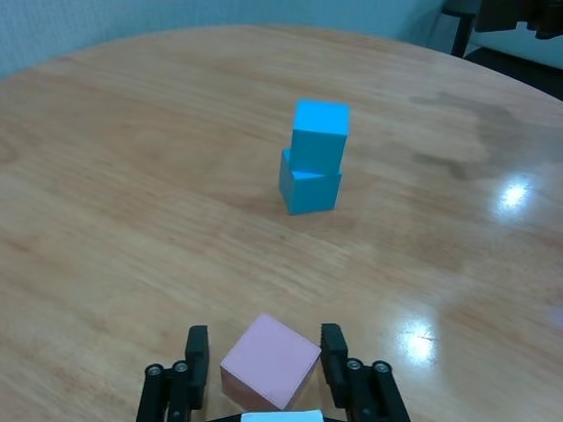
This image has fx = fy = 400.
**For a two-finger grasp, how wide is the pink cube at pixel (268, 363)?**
3.1 centimeters.

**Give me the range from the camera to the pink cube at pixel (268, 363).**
16.0 centimeters.

